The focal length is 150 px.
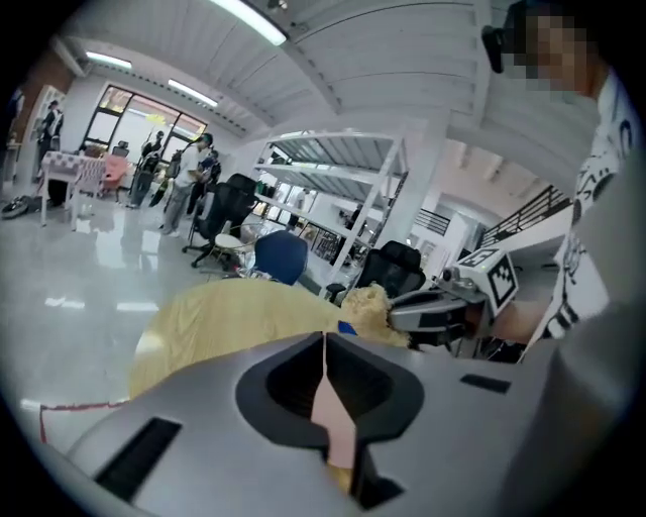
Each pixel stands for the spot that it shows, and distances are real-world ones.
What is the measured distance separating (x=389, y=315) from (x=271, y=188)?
6296 mm

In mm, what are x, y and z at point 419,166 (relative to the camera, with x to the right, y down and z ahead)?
(965, -917, 1233)

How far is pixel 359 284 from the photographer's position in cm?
130.3

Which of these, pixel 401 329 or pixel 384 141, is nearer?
pixel 401 329

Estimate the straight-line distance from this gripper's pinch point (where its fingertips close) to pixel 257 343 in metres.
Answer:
0.22

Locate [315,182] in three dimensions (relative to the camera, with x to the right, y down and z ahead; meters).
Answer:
(-0.081, -0.923, 1.740)

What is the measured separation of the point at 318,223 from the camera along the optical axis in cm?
123.0

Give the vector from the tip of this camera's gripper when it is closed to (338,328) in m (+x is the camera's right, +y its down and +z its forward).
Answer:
(0.041, 0.157, 0.322)

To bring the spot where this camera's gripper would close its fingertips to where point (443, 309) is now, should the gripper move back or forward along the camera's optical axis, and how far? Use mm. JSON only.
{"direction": "forward", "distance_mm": 38}

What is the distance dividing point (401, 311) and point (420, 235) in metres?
7.29

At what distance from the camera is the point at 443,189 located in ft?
17.62

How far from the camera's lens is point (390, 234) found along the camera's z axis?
1.36 meters

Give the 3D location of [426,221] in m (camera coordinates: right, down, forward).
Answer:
(4.673, -1.645, 5.988)

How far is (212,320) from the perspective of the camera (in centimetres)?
24.3

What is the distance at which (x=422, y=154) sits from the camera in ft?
3.98

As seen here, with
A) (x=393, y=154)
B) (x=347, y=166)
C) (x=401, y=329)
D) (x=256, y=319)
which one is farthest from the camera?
(x=347, y=166)

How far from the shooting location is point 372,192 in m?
1.01

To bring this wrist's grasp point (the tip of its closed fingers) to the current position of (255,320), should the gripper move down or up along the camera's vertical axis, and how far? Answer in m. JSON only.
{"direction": "down", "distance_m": 0.084}

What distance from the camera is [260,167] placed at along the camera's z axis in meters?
1.89

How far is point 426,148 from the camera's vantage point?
1.19 meters

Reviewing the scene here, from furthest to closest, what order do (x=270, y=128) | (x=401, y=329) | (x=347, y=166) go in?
(x=270, y=128) → (x=347, y=166) → (x=401, y=329)

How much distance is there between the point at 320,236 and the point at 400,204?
3925 mm

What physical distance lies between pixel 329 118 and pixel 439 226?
20.703 ft

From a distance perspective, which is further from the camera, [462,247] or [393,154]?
[462,247]

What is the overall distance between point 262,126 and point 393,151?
4.03 metres

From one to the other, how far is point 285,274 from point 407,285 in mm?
976

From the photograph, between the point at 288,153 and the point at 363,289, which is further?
the point at 288,153
